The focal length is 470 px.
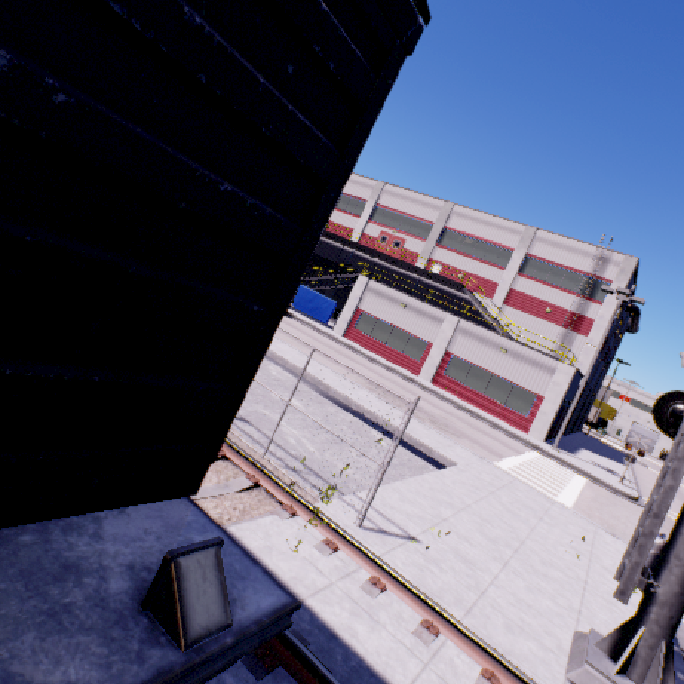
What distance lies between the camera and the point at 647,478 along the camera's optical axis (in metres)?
40.0

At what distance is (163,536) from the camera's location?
2695mm

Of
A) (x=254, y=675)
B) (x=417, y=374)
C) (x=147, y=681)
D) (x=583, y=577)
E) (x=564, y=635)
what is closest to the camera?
(x=147, y=681)

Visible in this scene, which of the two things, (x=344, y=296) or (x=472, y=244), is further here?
(x=344, y=296)

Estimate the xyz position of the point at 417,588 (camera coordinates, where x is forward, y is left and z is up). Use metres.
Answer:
(5.98, -0.93, -2.90)

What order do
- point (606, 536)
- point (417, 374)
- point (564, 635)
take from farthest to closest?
1. point (417, 374)
2. point (606, 536)
3. point (564, 635)

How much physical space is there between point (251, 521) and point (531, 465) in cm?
1763

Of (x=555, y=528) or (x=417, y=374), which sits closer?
(x=555, y=528)

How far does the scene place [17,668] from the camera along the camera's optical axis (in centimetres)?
175

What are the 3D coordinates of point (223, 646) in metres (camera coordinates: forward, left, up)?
(2.20, 0.49, -1.26)

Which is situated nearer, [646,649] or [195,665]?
[195,665]

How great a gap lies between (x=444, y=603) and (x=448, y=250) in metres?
38.5

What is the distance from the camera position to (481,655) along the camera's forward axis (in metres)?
5.48

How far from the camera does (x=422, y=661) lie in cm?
515

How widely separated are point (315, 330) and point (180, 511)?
31049 mm

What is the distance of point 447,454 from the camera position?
14346 millimetres

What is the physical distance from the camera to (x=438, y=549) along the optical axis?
782 cm

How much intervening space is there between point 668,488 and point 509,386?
2556 cm

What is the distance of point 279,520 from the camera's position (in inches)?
259

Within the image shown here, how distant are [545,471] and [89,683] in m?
21.9

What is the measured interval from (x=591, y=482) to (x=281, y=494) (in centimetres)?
2162

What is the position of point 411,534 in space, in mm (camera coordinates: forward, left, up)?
(7915, -1154, -3032)

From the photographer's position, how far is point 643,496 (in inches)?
1082
